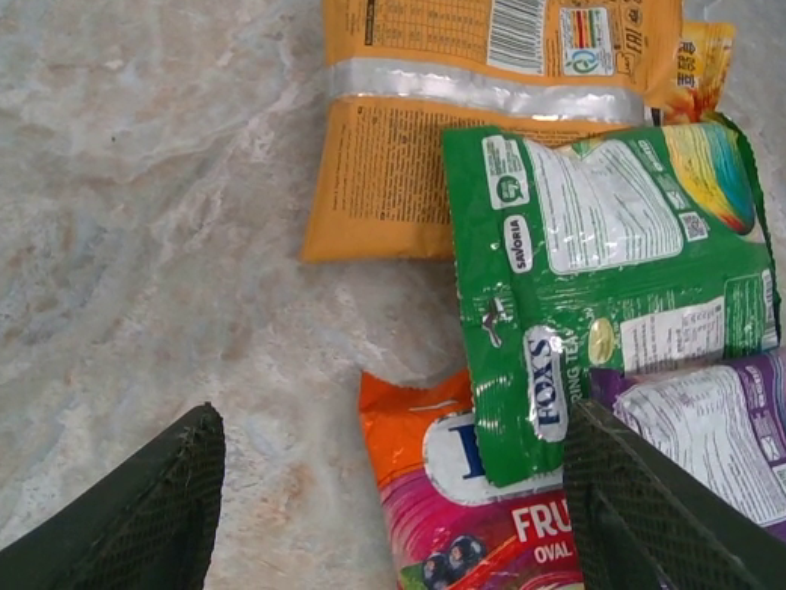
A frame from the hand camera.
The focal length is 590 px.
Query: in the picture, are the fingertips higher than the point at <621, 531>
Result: yes
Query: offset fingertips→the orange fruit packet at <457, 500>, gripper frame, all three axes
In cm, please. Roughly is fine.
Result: 2 centimetres to the right / 11 centimetres down / 7 centimetres forward
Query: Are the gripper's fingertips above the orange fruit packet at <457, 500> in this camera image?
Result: yes
